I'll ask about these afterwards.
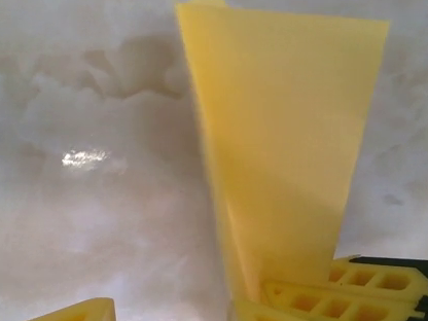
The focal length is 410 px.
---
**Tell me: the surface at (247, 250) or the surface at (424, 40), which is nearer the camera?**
surface at (247, 250)

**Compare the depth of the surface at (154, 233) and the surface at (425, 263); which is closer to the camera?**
surface at (425, 263)

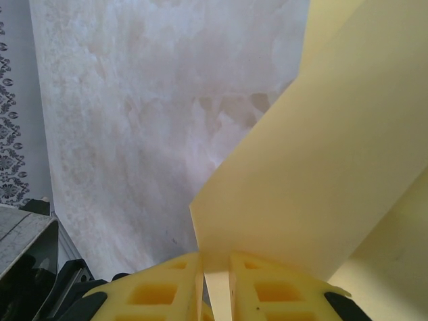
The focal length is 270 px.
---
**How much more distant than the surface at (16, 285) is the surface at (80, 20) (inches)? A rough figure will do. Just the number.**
7

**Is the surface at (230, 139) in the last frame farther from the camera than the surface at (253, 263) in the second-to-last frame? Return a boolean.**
false

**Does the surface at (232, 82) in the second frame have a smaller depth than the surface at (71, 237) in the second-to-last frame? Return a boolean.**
true

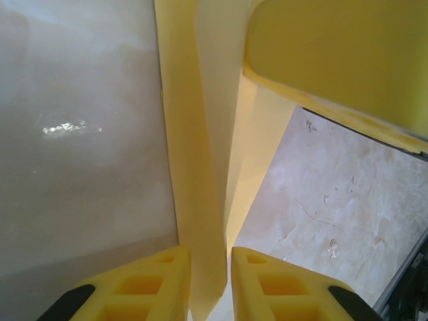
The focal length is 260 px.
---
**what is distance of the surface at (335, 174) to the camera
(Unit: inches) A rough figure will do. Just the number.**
7

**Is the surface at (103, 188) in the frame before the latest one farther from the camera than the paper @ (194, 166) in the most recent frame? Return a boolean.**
true

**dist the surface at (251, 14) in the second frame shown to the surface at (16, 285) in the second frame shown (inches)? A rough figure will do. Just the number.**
5

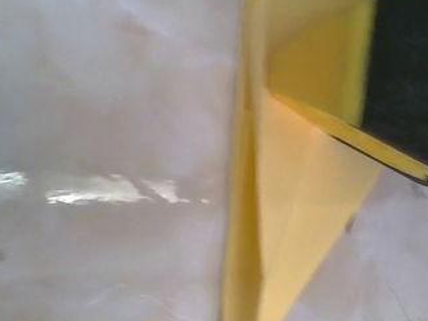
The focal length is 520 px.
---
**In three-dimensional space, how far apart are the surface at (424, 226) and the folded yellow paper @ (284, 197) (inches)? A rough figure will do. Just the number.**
3

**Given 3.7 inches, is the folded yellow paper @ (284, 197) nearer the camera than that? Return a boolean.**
false

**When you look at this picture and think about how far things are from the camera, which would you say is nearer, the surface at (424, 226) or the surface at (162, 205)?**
surface at (162, 205)

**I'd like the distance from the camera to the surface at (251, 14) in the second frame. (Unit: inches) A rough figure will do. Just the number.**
4

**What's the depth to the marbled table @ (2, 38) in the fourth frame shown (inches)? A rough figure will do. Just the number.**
5

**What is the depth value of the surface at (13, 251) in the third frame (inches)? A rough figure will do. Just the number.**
3

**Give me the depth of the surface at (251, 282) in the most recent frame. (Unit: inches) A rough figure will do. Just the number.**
7

